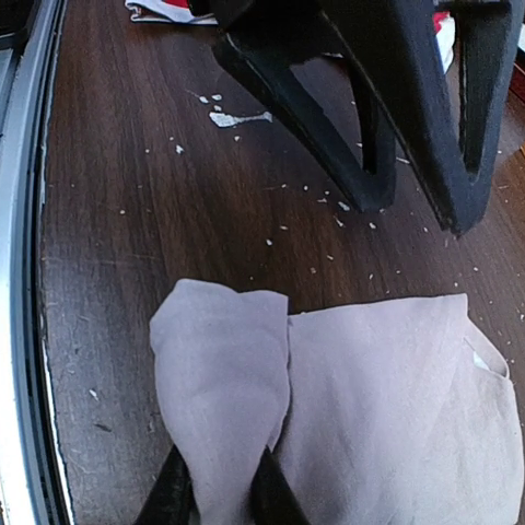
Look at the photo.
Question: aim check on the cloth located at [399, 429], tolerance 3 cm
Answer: no

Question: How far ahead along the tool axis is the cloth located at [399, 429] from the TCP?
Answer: Roughly 0.8 cm ahead of the tips.

